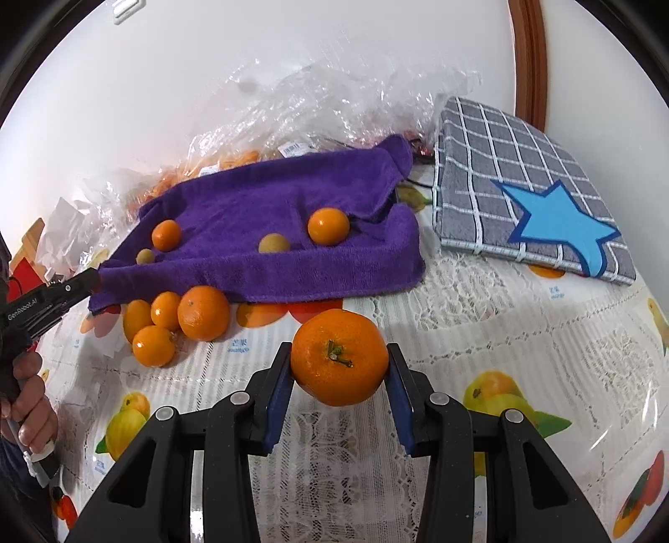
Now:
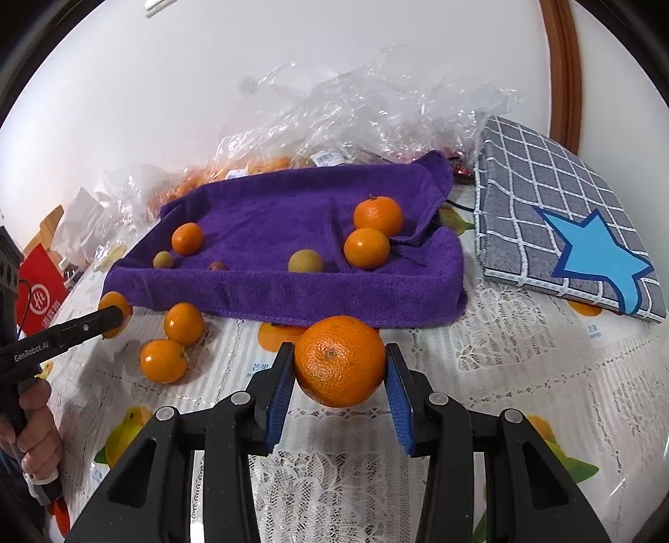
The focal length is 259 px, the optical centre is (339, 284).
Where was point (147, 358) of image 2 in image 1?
[138, 344]
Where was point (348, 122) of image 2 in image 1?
[312, 113]
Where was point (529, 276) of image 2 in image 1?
[484, 243]
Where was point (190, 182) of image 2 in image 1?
[165, 182]
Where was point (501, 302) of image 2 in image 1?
[458, 268]
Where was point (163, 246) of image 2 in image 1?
[144, 244]
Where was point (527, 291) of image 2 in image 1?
[485, 258]
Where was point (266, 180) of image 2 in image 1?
[237, 174]
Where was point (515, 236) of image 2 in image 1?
[471, 208]
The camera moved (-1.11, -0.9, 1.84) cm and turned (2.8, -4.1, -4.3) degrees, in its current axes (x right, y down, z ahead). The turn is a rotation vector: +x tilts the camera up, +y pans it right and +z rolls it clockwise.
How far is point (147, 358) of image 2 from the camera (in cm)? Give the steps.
Same point in image 1: (138, 344)
Lens distortion: too large to triangulate
Depth ≈ 13.2 cm
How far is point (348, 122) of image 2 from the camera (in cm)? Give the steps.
Same point in image 1: (312, 113)
Lens distortion: too large to triangulate
Depth ≈ 33.6 cm
